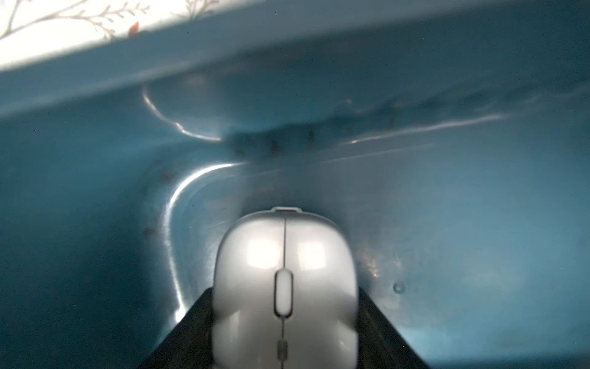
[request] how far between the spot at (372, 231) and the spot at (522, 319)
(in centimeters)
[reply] Around 7.7 centimeters.
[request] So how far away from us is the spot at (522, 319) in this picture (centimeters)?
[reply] Around 9.2 centimeters.
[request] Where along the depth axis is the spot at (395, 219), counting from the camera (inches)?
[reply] Around 3.5 inches.
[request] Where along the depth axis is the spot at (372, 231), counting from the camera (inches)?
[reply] Around 3.5 inches.
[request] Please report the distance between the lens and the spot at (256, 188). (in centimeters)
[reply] Around 9.0 centimeters.
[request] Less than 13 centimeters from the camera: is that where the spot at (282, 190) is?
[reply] Yes.
